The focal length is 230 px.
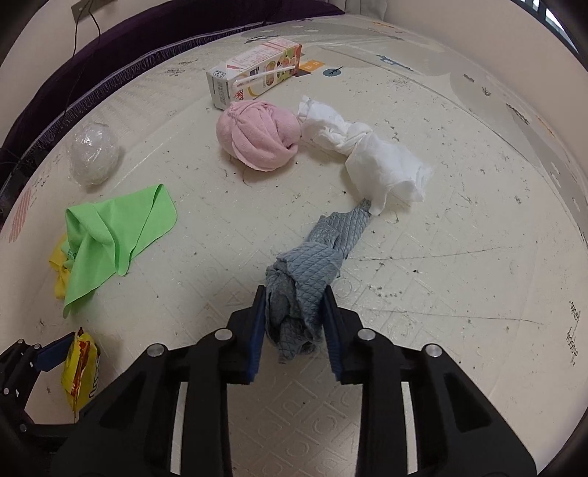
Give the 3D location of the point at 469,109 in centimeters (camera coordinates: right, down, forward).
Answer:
(28.2, -20.3, 23.7)

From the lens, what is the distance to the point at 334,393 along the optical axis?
0.110 metres

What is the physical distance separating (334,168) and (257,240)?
0.284 feet

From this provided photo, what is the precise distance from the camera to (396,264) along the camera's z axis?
0.143 m

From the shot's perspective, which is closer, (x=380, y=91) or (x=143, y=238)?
(x=143, y=238)

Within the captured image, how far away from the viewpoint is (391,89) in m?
0.232

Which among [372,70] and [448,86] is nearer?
[372,70]

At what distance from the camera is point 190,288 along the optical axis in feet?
0.456

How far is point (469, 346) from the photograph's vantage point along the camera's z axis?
113mm

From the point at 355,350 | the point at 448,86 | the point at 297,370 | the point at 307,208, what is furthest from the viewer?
the point at 448,86

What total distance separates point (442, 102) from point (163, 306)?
1.294ft

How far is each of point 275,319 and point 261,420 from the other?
71 millimetres

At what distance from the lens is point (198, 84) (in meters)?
0.253

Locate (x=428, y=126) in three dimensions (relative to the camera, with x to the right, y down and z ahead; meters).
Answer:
(0.152, -0.124, 0.202)

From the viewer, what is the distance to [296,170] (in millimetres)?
179

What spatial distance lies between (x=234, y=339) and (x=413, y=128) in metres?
0.250

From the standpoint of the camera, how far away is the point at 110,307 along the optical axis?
0.129 m

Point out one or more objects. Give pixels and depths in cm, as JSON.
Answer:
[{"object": "crumpled white tissue wad", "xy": [371, 161], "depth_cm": 13.1}, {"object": "straw", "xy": [266, 73], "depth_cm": 20.1}, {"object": "rolled pink cloth ball", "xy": [257, 139], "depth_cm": 14.2}, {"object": "cream foam play mat", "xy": [441, 294], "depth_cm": 13.2}]
